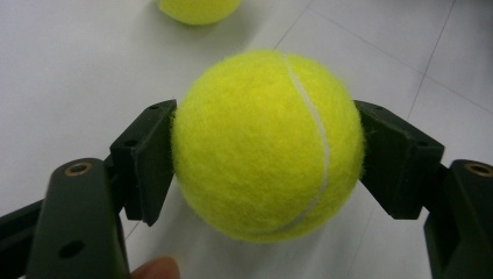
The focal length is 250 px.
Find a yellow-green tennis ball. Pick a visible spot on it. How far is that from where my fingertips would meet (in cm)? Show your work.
Where the fingertips would meet: pixel (257, 128), depth: about 10.8 cm
Yellow-green tennis ball: pixel (194, 12), depth: about 13.0 cm
Ahead = object depth - fingertip depth = 13.0 - 10.8 = 2.2 cm
Right of the fingertips: about -3.1 cm
Down from the fingertips: about -6.1 cm
Total distance = sqrt(ahead^2 + right^2 + down^2) = sqrt(2.2^2 + (-3.1)^2 + (-6.1)^2) = 7.2 cm
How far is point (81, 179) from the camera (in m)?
0.067
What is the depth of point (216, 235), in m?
0.112
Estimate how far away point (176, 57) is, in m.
0.145
